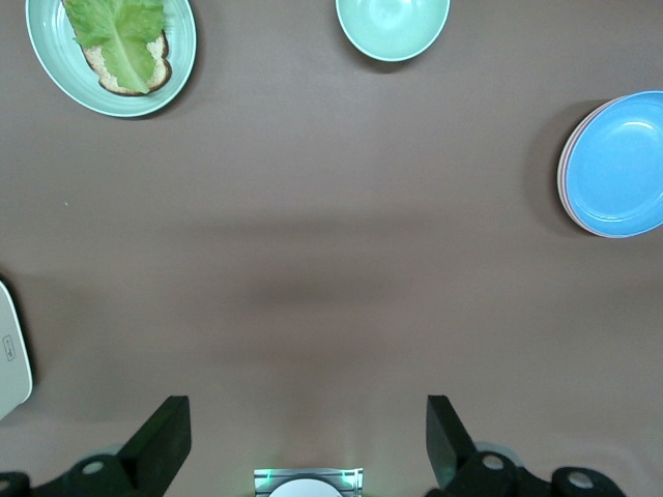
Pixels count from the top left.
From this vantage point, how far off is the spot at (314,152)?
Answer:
roughly 22.1 inches
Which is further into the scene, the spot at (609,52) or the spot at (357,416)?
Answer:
the spot at (357,416)
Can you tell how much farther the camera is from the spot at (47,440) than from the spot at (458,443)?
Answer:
roughly 22.1 inches
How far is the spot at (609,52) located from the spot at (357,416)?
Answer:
roughly 26.0 inches
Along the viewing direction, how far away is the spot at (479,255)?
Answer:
roughly 24.1 inches
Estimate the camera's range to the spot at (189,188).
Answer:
roughly 22.4 inches
